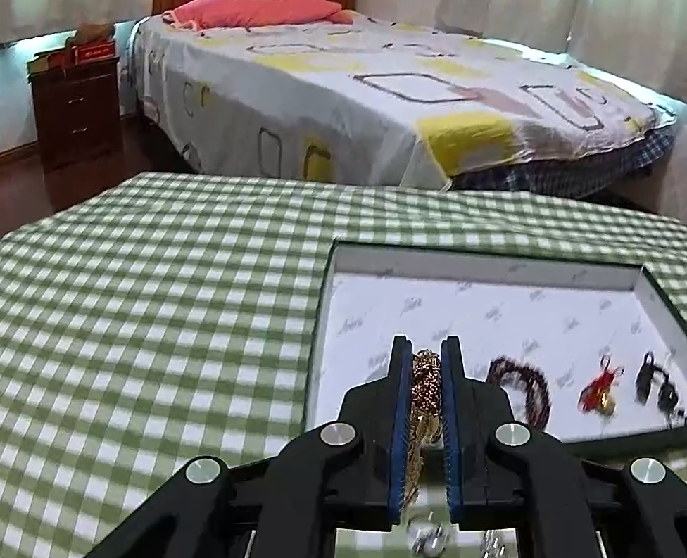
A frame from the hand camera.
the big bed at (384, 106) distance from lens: 65 centimeters
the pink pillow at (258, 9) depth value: 177 centimeters
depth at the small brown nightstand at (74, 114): 164 centimeters
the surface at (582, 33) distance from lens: 142 centimeters
